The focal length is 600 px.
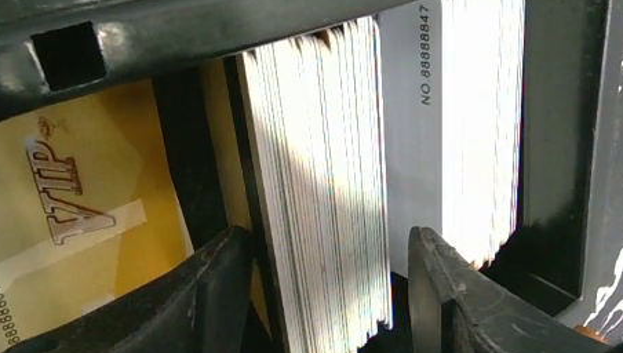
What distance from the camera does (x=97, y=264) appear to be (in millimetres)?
150

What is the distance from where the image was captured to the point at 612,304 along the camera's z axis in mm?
381

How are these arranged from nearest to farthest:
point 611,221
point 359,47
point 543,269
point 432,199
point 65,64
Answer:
1. point 65,64
2. point 359,47
3. point 432,199
4. point 543,269
5. point 611,221

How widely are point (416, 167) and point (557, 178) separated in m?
0.051

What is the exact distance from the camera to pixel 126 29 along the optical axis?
0.256ft

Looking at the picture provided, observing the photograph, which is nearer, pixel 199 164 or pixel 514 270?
pixel 199 164

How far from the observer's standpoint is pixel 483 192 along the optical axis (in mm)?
159

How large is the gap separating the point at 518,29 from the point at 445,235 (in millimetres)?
55

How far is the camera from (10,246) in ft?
0.446

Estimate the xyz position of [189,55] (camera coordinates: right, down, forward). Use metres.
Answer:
(-0.017, -0.017, 0.085)

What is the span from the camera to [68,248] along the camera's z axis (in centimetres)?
14.4

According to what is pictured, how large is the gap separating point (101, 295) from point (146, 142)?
4.0 centimetres

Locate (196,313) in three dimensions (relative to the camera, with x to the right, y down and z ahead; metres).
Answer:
(-0.018, 0.022, 0.096)

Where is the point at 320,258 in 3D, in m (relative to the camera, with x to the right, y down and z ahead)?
(0.002, 0.019, 0.142)

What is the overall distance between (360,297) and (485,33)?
2.90 inches

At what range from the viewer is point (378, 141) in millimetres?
141

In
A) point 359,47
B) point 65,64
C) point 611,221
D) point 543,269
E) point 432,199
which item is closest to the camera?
point 65,64

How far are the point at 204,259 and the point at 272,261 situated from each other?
20 mm

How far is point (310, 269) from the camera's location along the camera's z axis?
14.2 centimetres

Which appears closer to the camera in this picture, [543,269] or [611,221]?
[543,269]

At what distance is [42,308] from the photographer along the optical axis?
145 millimetres

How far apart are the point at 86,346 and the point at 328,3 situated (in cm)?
6.1
